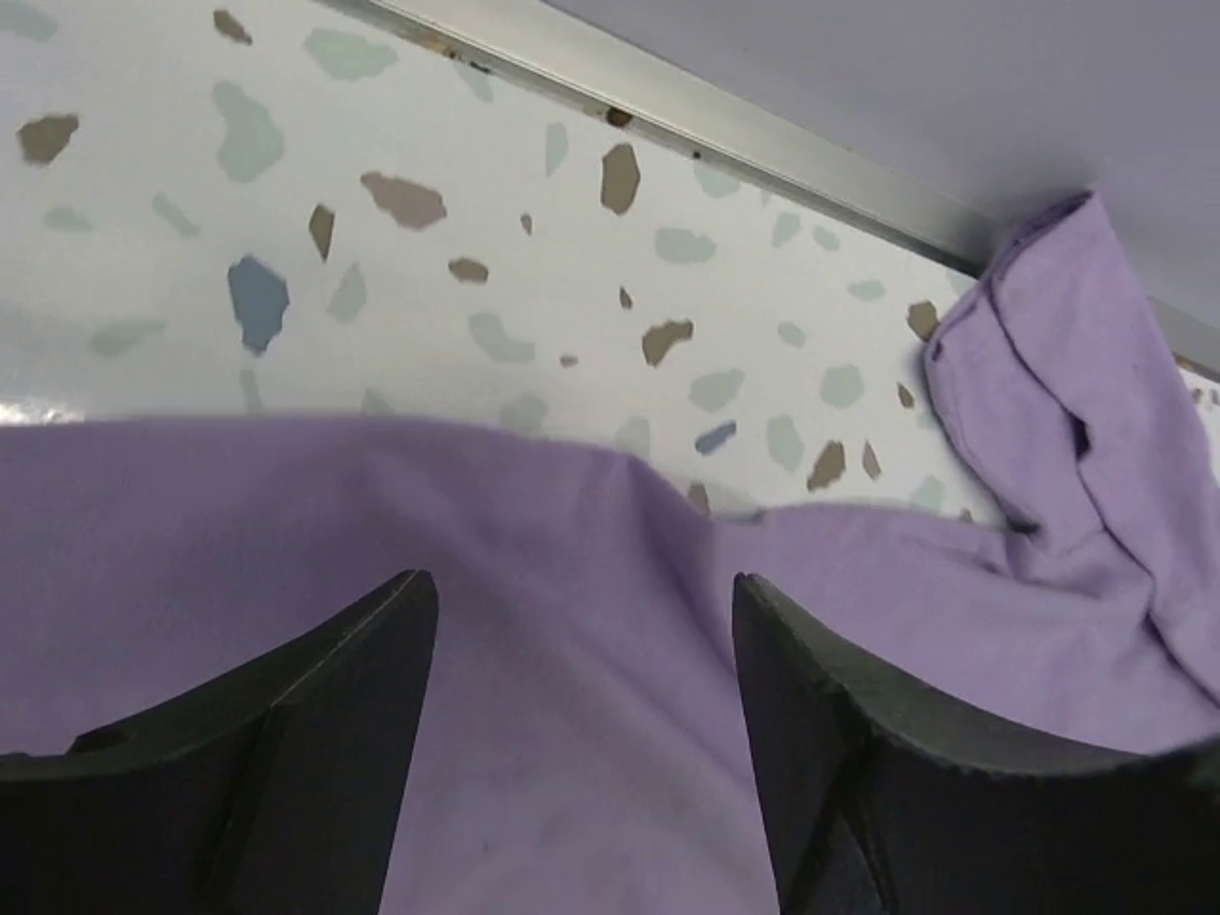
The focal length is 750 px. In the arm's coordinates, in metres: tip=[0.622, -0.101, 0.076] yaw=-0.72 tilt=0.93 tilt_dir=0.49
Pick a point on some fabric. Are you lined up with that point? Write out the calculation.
Fabric: at (582, 780)
Spot straight below the gripper: (497, 556)
Gap right in the image ≈ 0.026 m
Gap up in the image ≈ -0.065 m
Image right, in the arm's axes = (cos(yaw), sin(yaw)) = (cos(-0.72), sin(-0.72)) = (0.752, -0.659)
Image up, in the arm's axes = (-sin(yaw), cos(yaw)) = (0.659, 0.752)
Move = gap right × image right + gap up × image up = 0.026 × (0.752, -0.659) + (-0.065) × (0.659, 0.752) = (-0.023, -0.066) m
Goal = tip + move = (0.622, -0.101) + (-0.023, -0.066) = (0.599, -0.167) m
Distance to move = √((-0.023)² + (-0.066)²) = 0.070 m
Lined up (within 0.02 m)? 0.070 ≥ 0.02, so no
